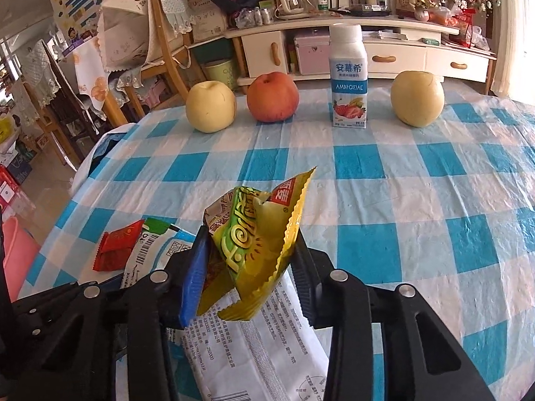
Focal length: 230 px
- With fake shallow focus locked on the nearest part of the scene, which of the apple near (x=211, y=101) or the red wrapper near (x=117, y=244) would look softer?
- the apple
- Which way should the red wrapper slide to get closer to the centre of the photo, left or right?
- right
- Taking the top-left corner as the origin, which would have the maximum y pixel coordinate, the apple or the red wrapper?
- the red wrapper
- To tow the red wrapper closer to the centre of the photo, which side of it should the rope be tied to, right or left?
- right
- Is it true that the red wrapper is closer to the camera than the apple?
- yes
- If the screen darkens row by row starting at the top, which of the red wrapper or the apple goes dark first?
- the apple
